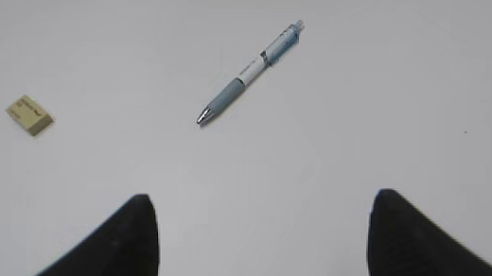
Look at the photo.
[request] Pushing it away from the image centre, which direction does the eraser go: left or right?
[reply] left
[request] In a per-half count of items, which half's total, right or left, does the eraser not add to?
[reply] right
